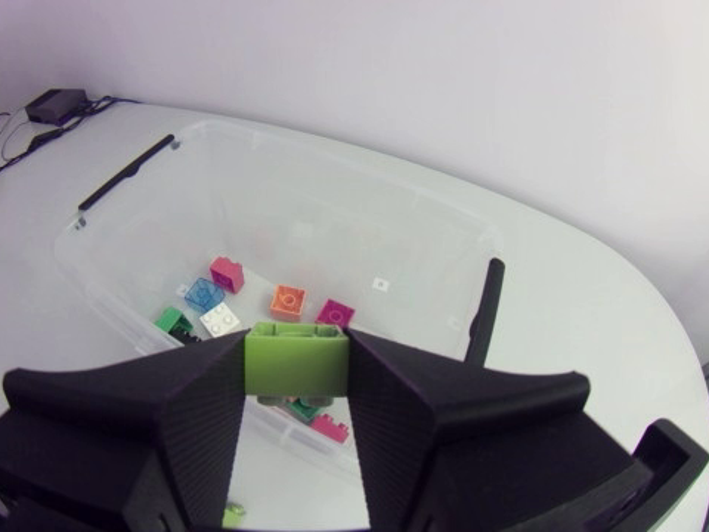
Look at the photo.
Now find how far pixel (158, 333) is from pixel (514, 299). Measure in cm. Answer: ~41.1 cm
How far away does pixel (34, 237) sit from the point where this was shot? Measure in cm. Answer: Approximately 36.0 cm.
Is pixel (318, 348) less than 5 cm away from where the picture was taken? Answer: No.
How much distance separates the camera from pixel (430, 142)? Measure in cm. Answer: Looks like 53.7 cm.
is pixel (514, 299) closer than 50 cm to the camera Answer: Yes.
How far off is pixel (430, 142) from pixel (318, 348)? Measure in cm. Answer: Somewhere around 51.9 cm.
